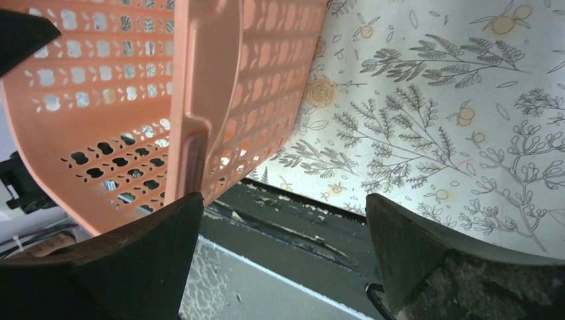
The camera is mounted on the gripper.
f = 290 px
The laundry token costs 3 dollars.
<question>lateral delta fingertips to the basket at pixel (100, 100)
(in cm) Round it. Answer in a sentence.</question>
<answer>I'd say 18 centimetres left.</answer>
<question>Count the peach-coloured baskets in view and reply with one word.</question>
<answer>One</answer>
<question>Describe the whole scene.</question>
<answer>A peach-coloured plastic basket with patterned holes stands at the left, next to a pale surface printed with leafy branches and small round flowers. Two dark gripper fingers reach in from the bottom edge. Beyond the edge of the patterned surface, a dark strip and a greyish area are visible below.</answer>
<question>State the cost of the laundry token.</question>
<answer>The laundry token costs 3 dollars.</answer>
<question>What's the approach distance from the fingertips to the basket at pixel (100, 100), in cm? Round it. Tell me briefly.</question>
<answer>Still 14 centimetres.</answer>
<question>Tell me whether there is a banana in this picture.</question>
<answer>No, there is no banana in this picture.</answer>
